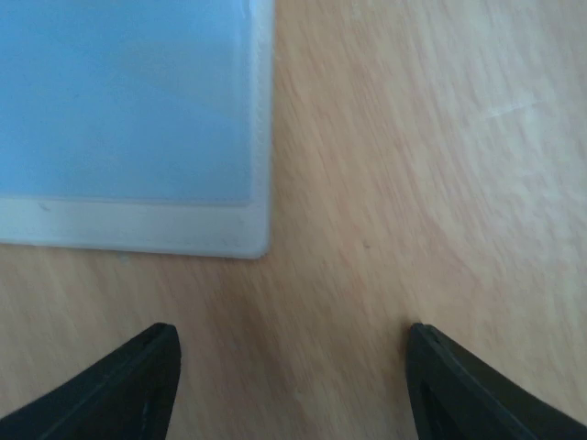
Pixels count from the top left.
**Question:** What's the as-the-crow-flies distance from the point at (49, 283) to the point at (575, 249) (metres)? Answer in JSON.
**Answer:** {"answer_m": 0.154}

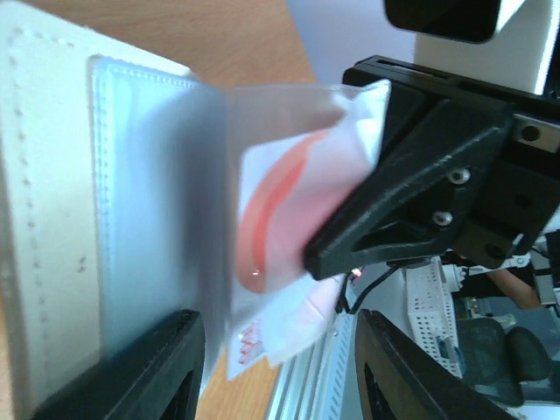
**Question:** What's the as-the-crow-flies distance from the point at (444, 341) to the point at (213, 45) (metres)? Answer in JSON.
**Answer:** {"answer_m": 0.763}

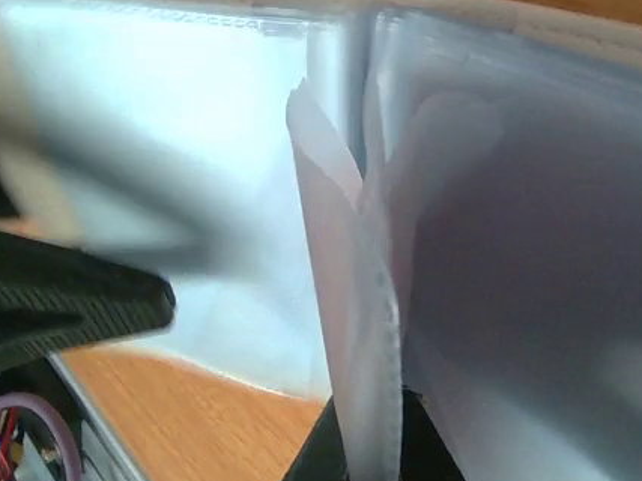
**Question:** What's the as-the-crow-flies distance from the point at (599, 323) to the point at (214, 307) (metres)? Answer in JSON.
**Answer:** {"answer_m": 0.093}

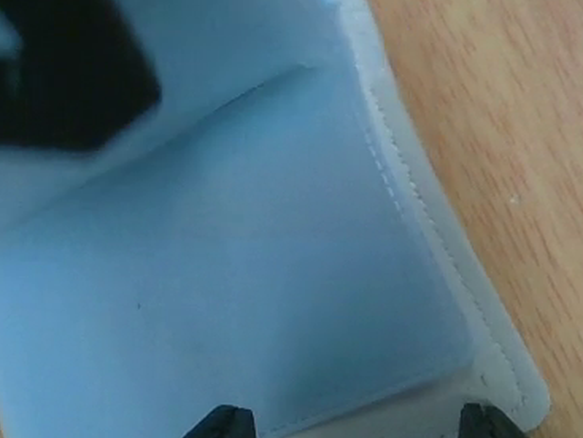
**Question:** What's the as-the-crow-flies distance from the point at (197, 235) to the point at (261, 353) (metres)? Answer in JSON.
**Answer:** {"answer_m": 0.024}

